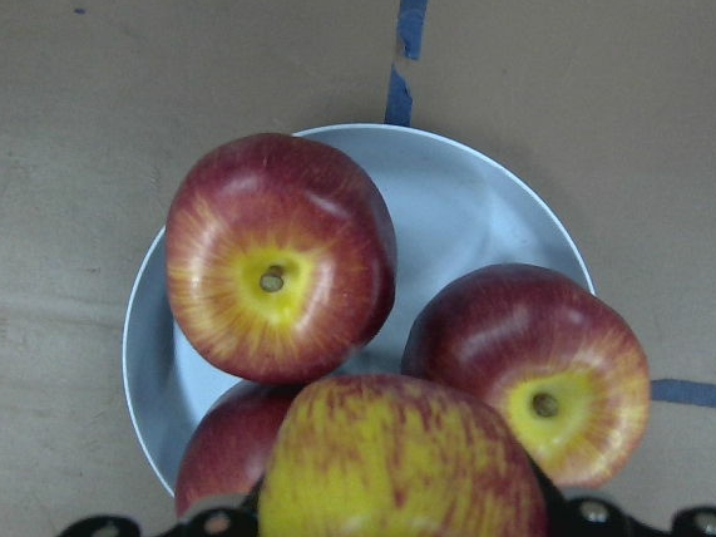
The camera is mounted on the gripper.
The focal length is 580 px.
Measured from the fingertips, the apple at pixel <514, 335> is 5 centimetres away.
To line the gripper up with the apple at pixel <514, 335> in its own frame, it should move 4 centimetres right and 3 centimetres up.
